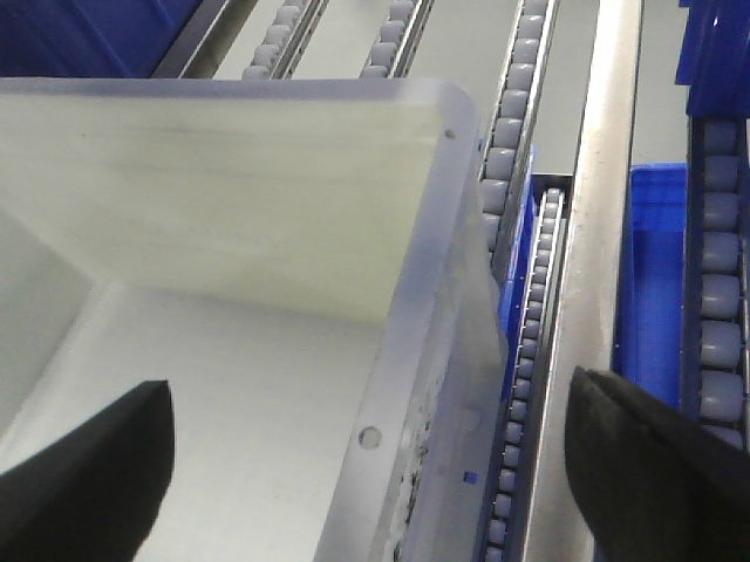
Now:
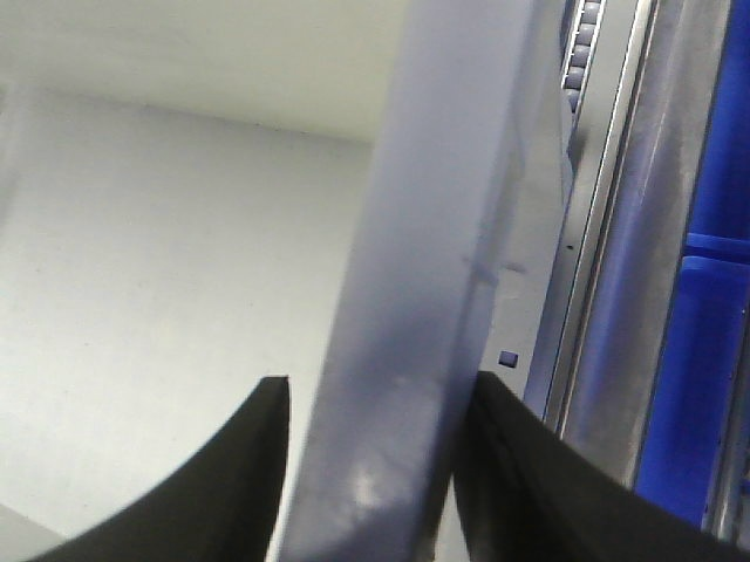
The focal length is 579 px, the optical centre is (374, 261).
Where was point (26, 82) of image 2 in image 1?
[74, 256]
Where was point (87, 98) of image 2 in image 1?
[124, 269]
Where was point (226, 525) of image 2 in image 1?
on the gripper
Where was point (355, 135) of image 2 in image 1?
[342, 289]
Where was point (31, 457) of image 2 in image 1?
out of view
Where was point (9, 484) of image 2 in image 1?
out of view
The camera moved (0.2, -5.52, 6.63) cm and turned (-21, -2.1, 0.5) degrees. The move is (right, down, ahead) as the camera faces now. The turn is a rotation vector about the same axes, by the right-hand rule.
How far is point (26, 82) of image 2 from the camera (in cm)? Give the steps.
Same point in image 1: (74, 256)
Lens distortion: small
Without the rotation = (74, 256) rotated by (21, 2.1, -0.5) degrees = (79, 38)
Parallax in x = 79 − 26 = 53 px
Pixels from centre = 79 − 374 = -295 px
Depth = (focal length × move right − pixels from centre × move ahead) / parallax = (579 × 0.2 − (-295) × 6.63) / 53 = (115.8 − (-1955.85)) / 53 = 2071.65 / 53 = 39.1 cm
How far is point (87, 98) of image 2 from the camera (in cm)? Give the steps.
Same point in image 1: (124, 269)
Lens distortion: small
Without the rotation = (124, 269) rotated by (21, 2.1, -0.5) degrees = (133, 52)
Parallax in x = 133 − 87 = 46 px
Pixels from centre = 133 − 374 = -241 px
Depth = (focal length × move right − pixels from centre × move ahead) / parallax = (579 × 0.2 − (-241) × 6.63) / 46 = (115.8 − (-1597.83)) / 46 = 1713.63 / 46 = 37.3 cm
